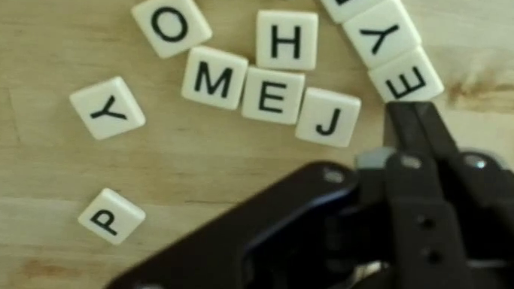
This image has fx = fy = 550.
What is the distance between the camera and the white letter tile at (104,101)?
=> approximately 0.181m
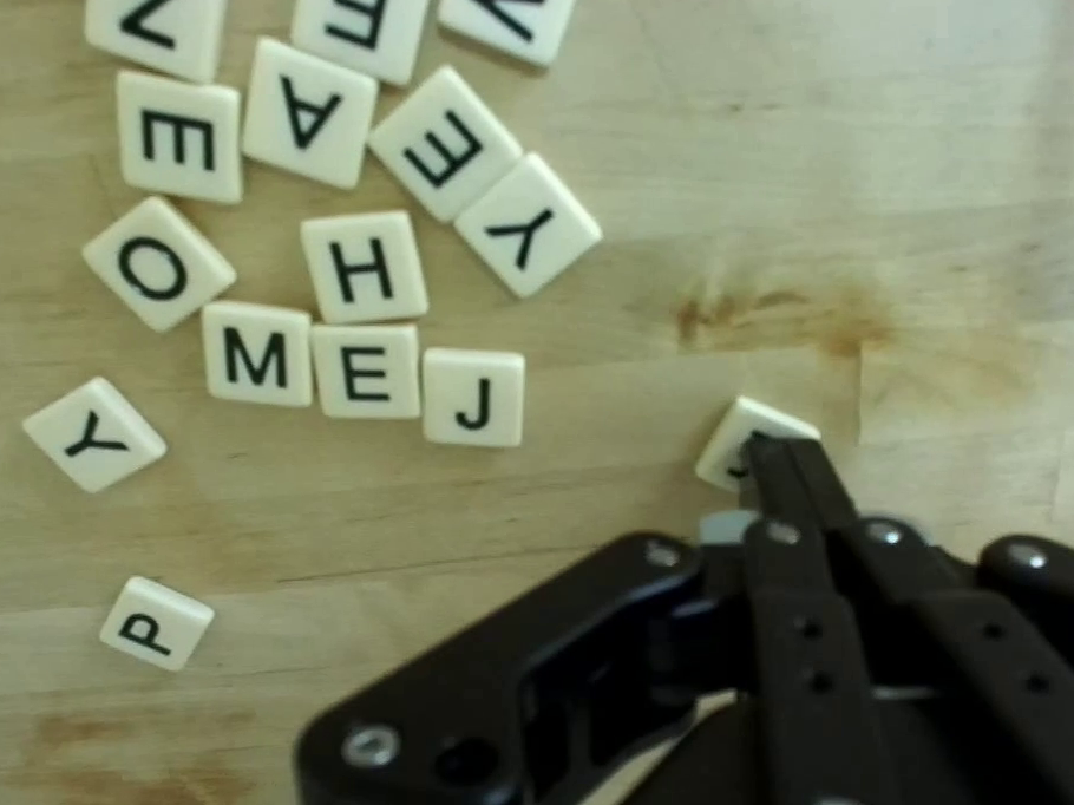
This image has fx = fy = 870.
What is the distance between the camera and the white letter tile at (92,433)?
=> approximately 0.164m
